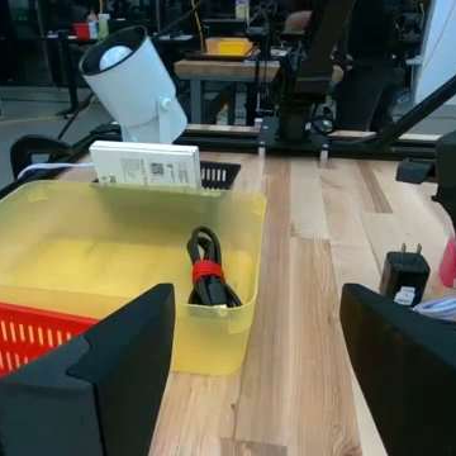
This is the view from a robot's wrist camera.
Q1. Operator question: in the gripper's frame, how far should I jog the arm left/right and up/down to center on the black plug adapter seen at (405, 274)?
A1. The gripper should go 144 millimeters right and 97 millimeters down.

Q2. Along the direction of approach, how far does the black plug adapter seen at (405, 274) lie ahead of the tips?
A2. About 220 millimeters.

